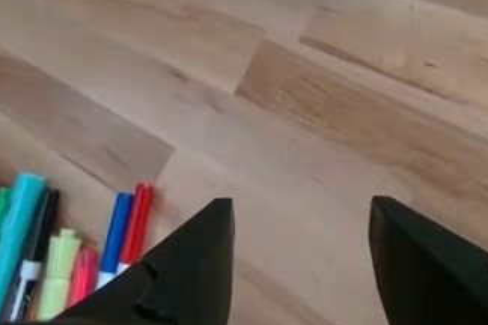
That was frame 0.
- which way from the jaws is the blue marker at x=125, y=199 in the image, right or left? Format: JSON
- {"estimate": "left"}
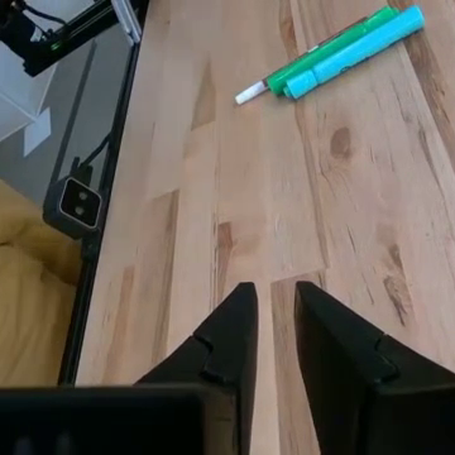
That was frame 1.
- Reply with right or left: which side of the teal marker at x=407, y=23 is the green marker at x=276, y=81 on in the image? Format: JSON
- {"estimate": "left"}
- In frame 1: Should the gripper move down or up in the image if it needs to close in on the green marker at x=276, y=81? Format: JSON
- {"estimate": "up"}
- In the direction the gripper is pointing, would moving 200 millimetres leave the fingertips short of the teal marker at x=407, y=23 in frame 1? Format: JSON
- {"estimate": true}
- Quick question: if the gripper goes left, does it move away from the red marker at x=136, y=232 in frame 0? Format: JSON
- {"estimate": false}
